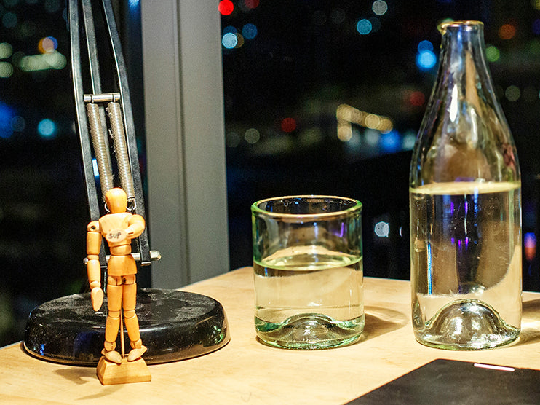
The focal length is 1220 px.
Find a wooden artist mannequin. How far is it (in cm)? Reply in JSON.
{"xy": [116, 288], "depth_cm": 80.6}
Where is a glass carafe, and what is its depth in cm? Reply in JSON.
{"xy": [464, 207], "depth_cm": 89.2}
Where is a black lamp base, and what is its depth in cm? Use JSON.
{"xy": [156, 325], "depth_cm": 86.7}
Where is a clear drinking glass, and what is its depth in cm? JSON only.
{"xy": [308, 270], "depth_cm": 88.4}
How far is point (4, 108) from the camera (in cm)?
102.9
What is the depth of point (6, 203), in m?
1.033
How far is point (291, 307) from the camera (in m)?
0.895
